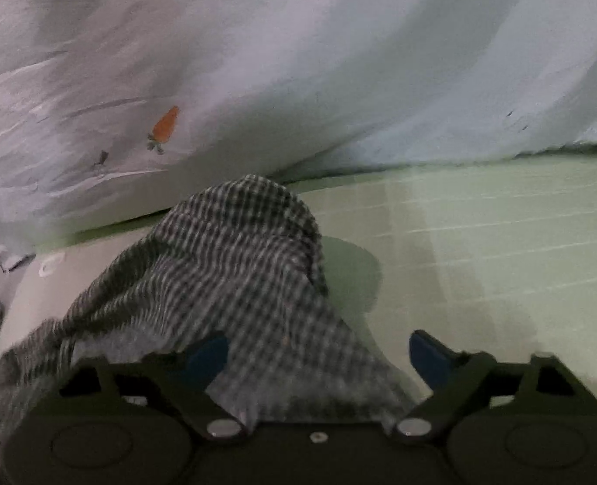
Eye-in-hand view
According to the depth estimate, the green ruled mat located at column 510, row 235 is 0.275 m from the camera.
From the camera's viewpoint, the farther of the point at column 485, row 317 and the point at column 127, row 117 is the point at column 127, row 117.
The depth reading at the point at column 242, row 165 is 0.370 m.
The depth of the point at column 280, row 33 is 0.264 m.
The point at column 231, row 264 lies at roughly 0.269 m from the camera.
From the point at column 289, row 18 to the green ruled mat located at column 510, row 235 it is 0.304 m.
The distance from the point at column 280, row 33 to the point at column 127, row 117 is 0.198 m.
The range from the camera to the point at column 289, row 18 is 0.254 m.
